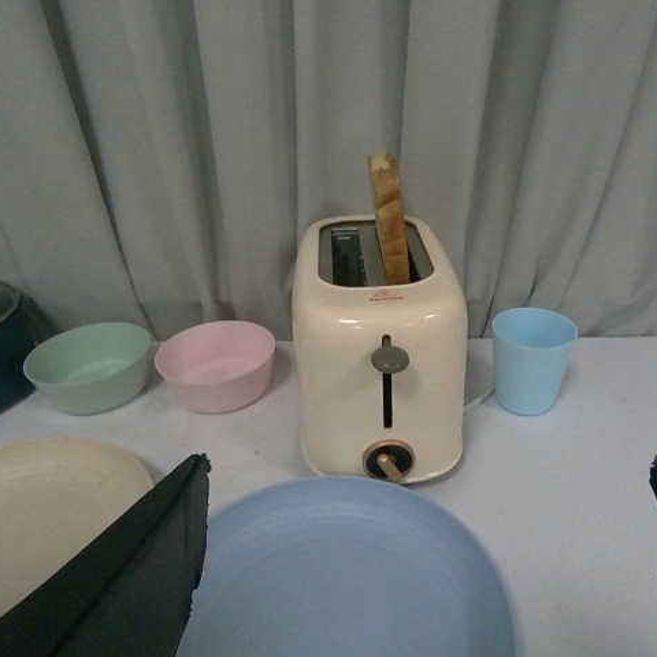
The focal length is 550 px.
In the real world, how wide is the cream toaster, in inches? Answer in a sentence.
Answer: The true width of the cream toaster is 4.8 inches.
Please estimate the real-world length of the cream toaster, taking its longest visible dimension. I need it in inches. Answer in a sentence.
Answer: Judging from the image, the cream toaster is about 7.2 inches long.
